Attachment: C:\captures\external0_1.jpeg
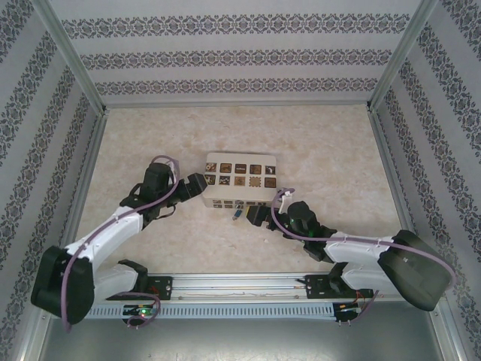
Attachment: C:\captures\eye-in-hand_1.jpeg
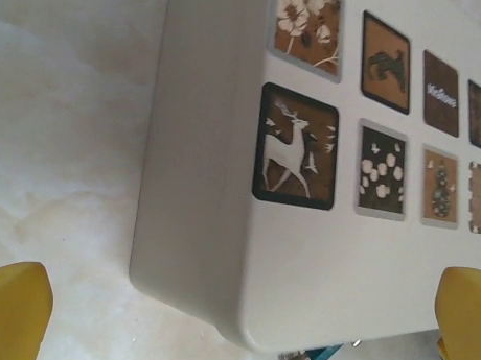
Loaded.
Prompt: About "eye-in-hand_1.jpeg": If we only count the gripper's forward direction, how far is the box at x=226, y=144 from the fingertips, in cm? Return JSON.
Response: {"answer_cm": 5.9}

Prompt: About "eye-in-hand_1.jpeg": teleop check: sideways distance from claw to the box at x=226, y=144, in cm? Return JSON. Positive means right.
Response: {"right_cm": -0.6}

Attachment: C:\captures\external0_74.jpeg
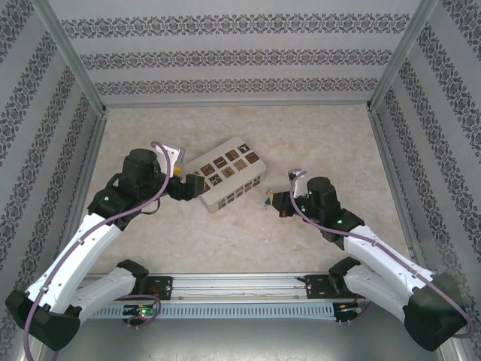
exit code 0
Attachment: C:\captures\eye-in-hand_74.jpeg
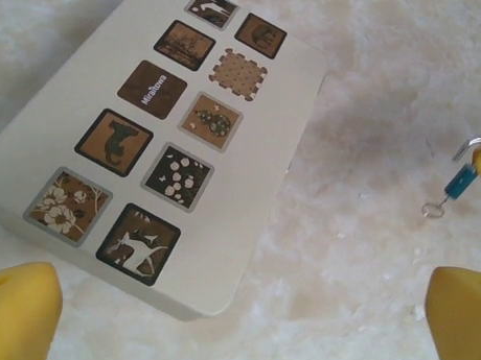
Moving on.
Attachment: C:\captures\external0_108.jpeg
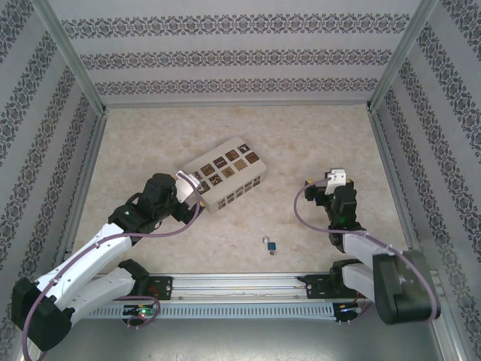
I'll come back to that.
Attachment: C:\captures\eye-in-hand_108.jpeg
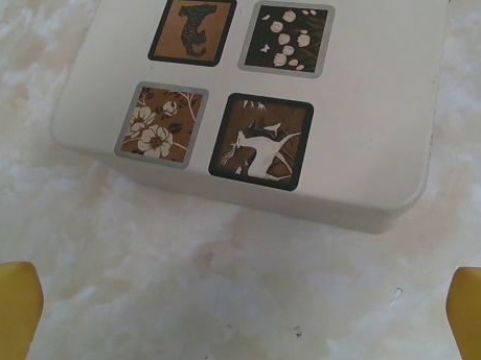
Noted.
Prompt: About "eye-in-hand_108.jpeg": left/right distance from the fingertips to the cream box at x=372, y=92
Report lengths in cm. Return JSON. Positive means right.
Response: {"right_cm": 5.4}

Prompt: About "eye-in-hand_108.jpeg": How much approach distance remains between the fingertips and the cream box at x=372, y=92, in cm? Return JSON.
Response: {"answer_cm": 9.4}

